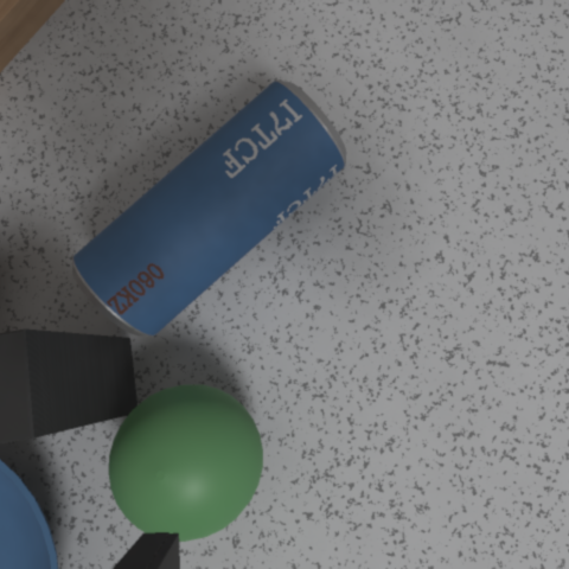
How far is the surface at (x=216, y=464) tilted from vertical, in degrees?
53°
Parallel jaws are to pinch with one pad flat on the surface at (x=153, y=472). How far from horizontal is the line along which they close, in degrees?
82°
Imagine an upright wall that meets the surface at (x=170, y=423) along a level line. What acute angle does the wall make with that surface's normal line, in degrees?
36°
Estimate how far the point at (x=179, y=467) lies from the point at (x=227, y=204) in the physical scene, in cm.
11 centimeters
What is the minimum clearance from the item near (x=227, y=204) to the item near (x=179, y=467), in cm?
3 centimeters
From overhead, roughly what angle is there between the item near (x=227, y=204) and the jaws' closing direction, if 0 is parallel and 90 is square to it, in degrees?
41°
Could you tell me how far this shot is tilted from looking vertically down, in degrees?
12°
